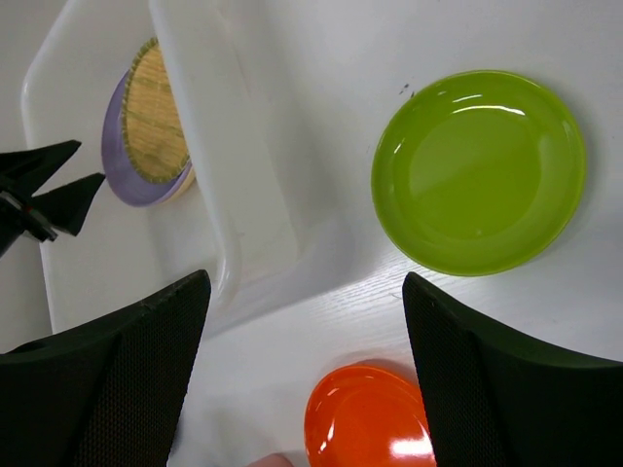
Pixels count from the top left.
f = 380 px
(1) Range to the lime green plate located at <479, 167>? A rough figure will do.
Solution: Along the camera's viewing axis, the lime green plate located at <479, 167> is 29 cm out.
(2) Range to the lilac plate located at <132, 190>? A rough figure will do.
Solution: Along the camera's viewing axis, the lilac plate located at <132, 190> is 51 cm out.
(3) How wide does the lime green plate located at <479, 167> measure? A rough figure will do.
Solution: The lime green plate located at <479, 167> is roughly 15 cm across.
